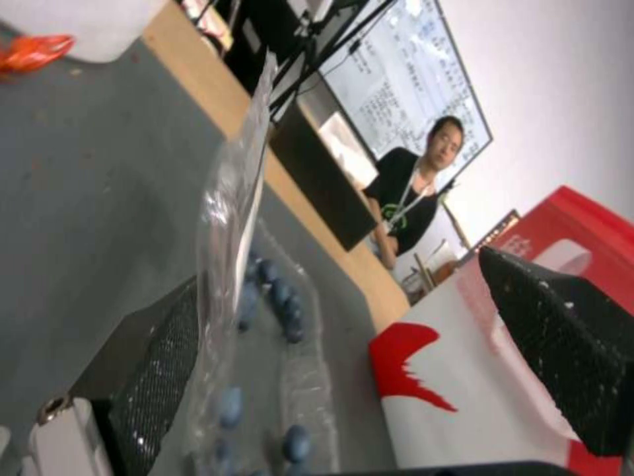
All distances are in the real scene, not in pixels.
* **straight-line distance point (117, 217) to point (354, 108):** 2.62 metres
* **deeper object, point (612, 26) vs point (553, 183):** point (553, 183)
* **point-to-point distance point (584, 408)–point (612, 26):** 3.71 metres
